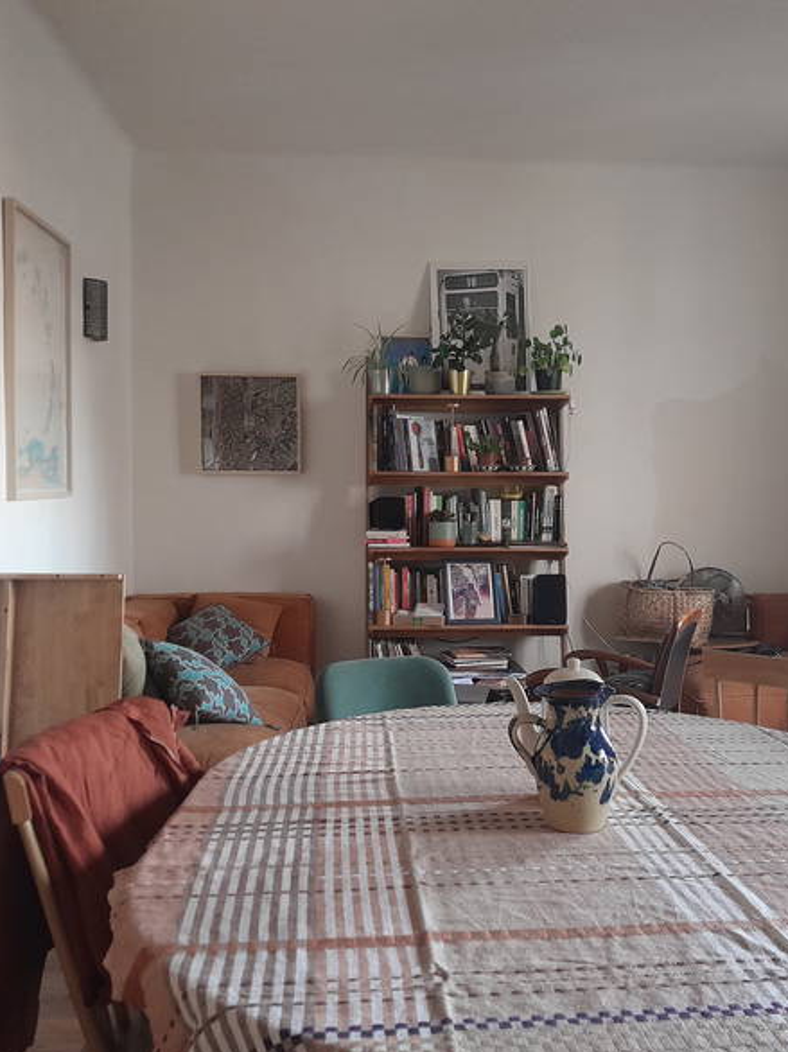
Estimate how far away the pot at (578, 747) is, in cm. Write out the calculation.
Edge pixels: (578, 679), (578, 833)
Physical span ≈ 20.5 cm
Span in the image = 833 − 679 = 154 px
Focal length ≈ 1110 px
Distance from the camera = focal length × physical span / span in the image = 1110 × 20.5 / 154 = 147.8 cm
